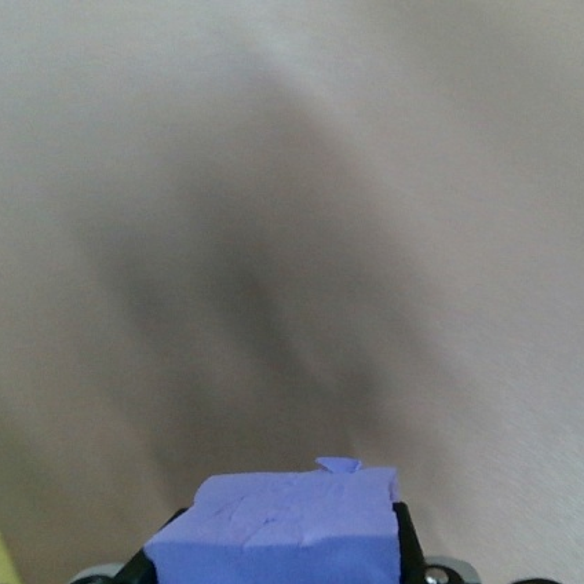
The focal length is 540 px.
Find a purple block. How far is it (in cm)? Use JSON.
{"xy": [277, 568], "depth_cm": 11.6}
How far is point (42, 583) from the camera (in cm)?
23.7
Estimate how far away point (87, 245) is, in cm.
24.9
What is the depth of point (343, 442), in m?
0.21
